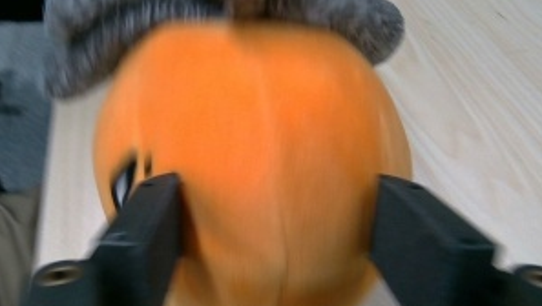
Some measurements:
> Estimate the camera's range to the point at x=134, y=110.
10.4 cm
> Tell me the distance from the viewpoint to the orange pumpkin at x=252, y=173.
9.0 cm
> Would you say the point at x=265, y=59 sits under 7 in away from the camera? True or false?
true
